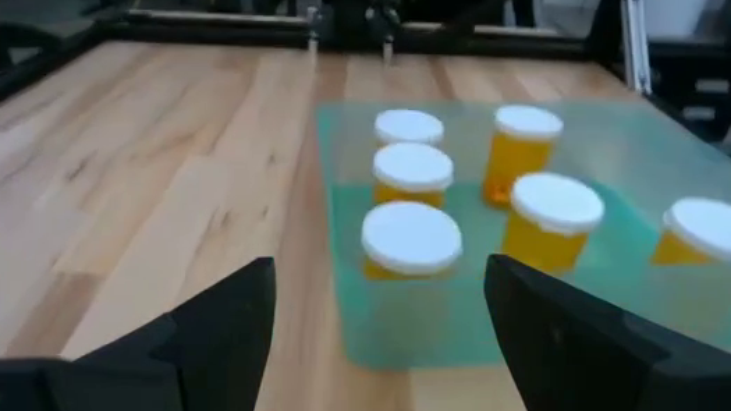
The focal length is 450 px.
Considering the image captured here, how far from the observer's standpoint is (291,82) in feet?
1.883

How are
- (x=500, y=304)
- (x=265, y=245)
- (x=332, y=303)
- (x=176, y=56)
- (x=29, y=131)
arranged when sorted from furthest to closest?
(x=176, y=56), (x=29, y=131), (x=265, y=245), (x=332, y=303), (x=500, y=304)

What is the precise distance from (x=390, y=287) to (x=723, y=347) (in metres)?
0.209

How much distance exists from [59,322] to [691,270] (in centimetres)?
32.4

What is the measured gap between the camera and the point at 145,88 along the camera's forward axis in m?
0.523

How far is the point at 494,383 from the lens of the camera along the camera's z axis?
0.769 feet

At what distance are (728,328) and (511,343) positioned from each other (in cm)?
23.2

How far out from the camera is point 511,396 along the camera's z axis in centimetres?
23.0

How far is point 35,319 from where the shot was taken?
241 millimetres

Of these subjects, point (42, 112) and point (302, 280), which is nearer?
point (302, 280)

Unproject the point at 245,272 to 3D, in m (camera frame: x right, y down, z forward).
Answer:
(-0.026, 0.014, 0.095)

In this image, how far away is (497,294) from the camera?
0.101 m

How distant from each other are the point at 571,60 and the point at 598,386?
30.24 inches

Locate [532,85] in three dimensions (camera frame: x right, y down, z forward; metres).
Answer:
(0.232, -0.167, 0.636)

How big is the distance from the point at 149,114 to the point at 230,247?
24.2 centimetres

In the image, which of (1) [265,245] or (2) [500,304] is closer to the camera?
(2) [500,304]

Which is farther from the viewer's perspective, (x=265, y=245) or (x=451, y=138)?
(x=451, y=138)

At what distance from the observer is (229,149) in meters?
0.415

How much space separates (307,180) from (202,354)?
32.1cm

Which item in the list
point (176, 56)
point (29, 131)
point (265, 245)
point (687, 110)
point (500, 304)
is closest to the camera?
point (500, 304)

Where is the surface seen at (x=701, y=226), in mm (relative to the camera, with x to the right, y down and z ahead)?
(173, 11, 240)

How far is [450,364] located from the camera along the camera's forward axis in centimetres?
23.9

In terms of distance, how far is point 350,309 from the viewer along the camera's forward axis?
0.687ft
